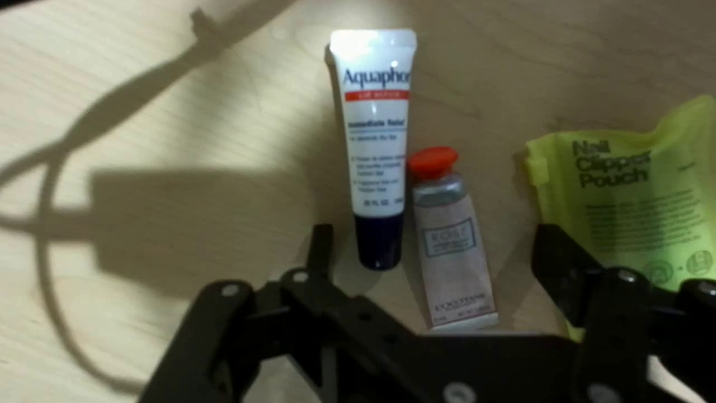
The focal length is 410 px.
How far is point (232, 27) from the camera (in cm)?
14.3
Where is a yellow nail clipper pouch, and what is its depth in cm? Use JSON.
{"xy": [632, 196], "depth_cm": 14.5}
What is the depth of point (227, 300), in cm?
10.5
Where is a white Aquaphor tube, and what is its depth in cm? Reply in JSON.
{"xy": [376, 140], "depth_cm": 13.8}
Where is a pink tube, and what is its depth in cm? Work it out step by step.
Position in the image: (456, 259)
Edges: (417, 243), (479, 233)
Apparent span = √((479 − 417)² + (243 − 233)²) = 63 px
Real span ≈ 2.3 cm
Distance from the camera = focal length × real span ÷ apparent span = 410 × 2.3 ÷ 63 = 15.0 cm
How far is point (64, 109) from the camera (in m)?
0.149
